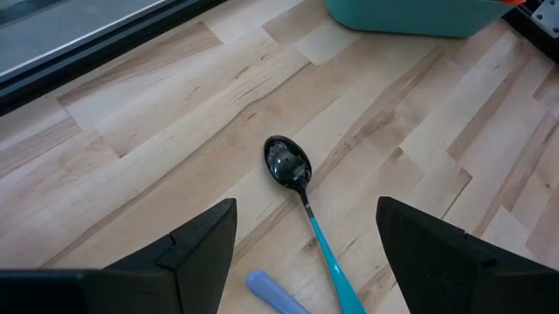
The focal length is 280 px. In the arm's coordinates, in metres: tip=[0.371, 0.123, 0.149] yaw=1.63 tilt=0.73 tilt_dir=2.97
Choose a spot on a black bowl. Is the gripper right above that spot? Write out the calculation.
Black bowl: at (288, 161)
Going straight down, the gripper lands at: (259, 242)
Gap right in the image ≈ 0.026 m
Gap up in the image ≈ 0.076 m
Image right, in the arm's axes = (cos(yaw), sin(yaw)) = (cos(1.63), sin(1.63)) = (-0.059, 0.998)
Image up, in the arm's axes = (-sin(yaw), cos(yaw)) = (-0.998, -0.059)
Move = gap right × image right + gap up × image up = 0.026 × (-0.059, 0.998) + 0.076 × (-0.998, -0.059) = (-0.077, 0.021) m
Target = tip + move = (0.371, 0.123) + (-0.077, 0.021) = (0.294, 0.144) m
Length of the move = √((-0.077)² + 0.021²) = 0.080 m
Lined up (within 0.02 m)? 0.080 ≥ 0.02, so no
